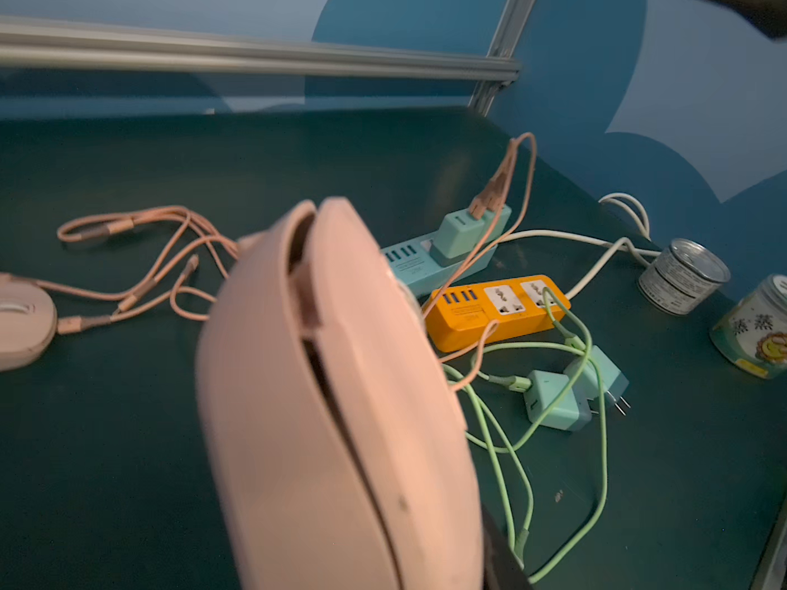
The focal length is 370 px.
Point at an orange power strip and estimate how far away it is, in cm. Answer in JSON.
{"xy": [496, 311], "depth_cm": 34.6}
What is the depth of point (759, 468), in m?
0.354
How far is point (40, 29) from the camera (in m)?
0.359
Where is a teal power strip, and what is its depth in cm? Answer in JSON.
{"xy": [409, 264], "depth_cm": 35.6}
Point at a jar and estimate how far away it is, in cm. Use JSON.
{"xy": [775, 325], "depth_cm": 40.2}
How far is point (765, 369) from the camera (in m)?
0.425
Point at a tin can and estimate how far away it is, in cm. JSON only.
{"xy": [683, 275], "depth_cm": 44.5}
